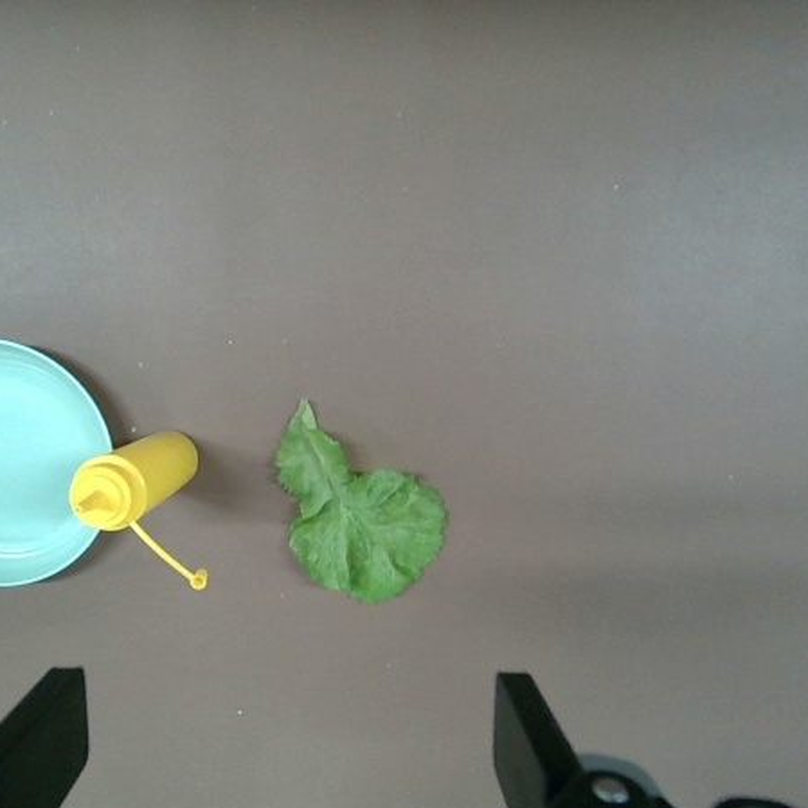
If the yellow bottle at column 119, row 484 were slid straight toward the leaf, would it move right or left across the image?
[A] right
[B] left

[A]

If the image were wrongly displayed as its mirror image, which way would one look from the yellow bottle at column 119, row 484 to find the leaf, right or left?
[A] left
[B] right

[A]

